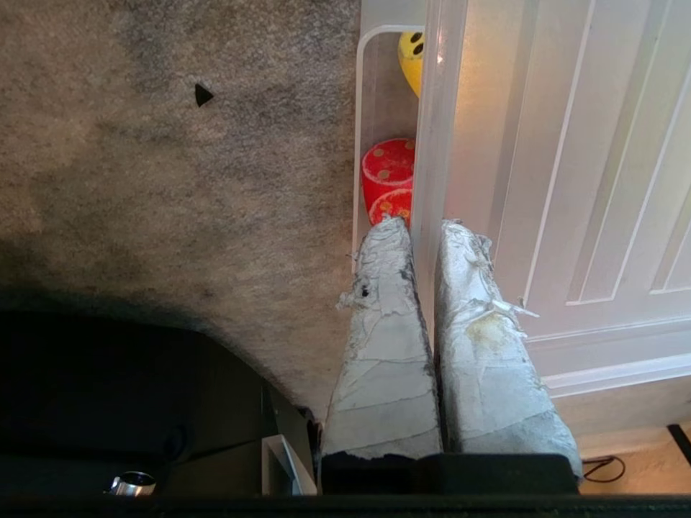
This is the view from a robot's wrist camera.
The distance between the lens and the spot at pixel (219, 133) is 319 millimetres.
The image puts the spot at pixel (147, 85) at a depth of 289 millimetres.
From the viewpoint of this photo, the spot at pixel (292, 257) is 428 millimetres away.
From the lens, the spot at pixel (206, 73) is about 285 millimetres away.
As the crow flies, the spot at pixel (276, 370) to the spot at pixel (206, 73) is 412 millimetres.
